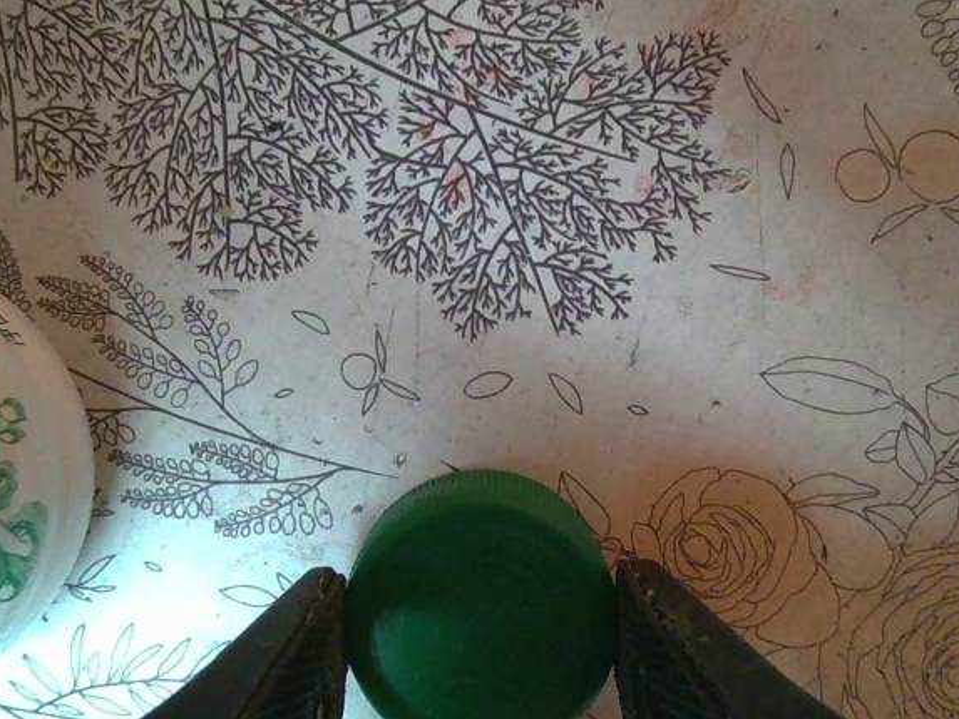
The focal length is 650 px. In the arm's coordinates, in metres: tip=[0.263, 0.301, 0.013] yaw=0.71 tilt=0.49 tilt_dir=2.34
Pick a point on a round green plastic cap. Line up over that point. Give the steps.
Round green plastic cap: at (482, 589)
Where the gripper would land: (481, 596)
Gap right in the image ≈ 0.000 m
Gap up in the image ≈ 0.004 m
Image right, in the arm's axes = (cos(yaw), sin(yaw)) = (cos(0.71), sin(0.71)) = (0.758, 0.652)
Image up, in the arm's axes = (-sin(yaw), cos(yaw)) = (-0.652, 0.758)
Move = gap right × image right + gap up × image up = 0.000 × (0.758, 0.652) + 0.004 × (-0.652, 0.758) = (-0.003, 0.003) m
Target = tip + move = (0.263, 0.301) + (-0.003, 0.003) = (0.260, 0.304) m
Length of the move = √((-0.003)² + 0.003²) = 0.004 m
Lined up before the move (within 0.02 m)? 0.004 < 0.02, so yes
